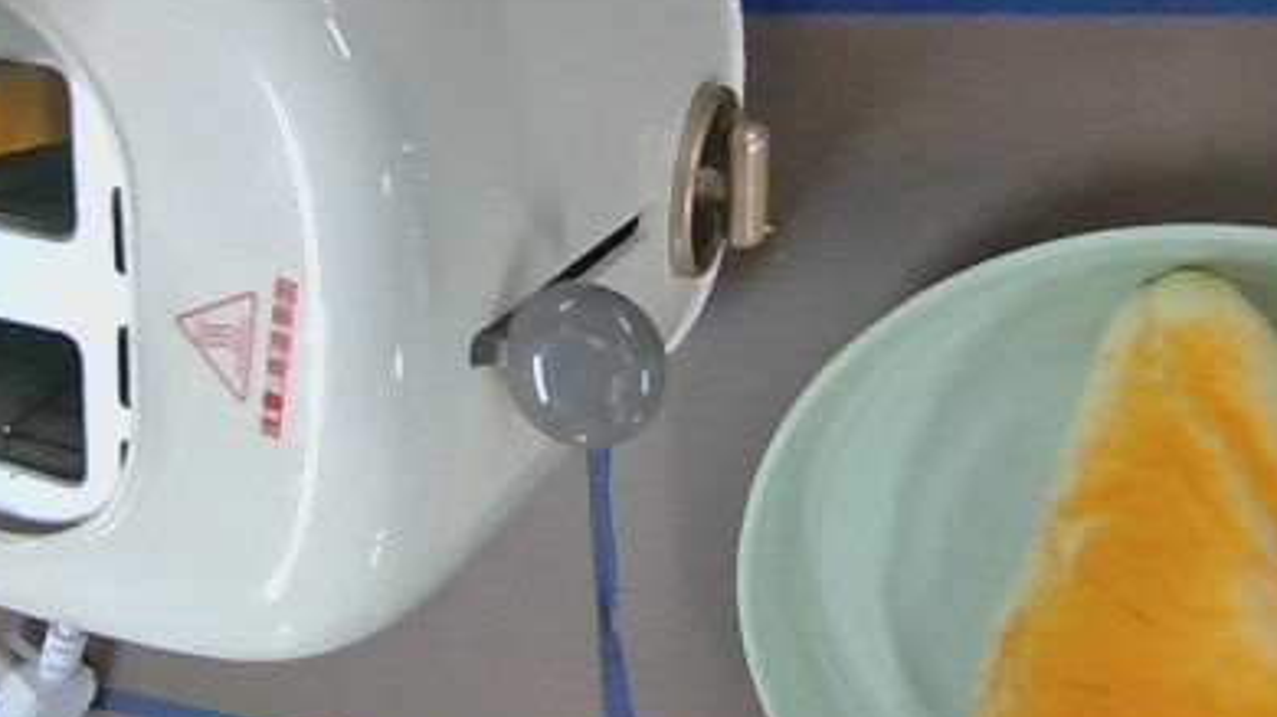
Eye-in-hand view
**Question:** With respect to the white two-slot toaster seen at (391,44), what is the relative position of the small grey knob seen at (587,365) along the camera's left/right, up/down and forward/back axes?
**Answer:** Right 26 millimeters; down 43 millimeters; forward 10 millimeters

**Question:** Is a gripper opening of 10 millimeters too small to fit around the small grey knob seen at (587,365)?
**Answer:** Yes

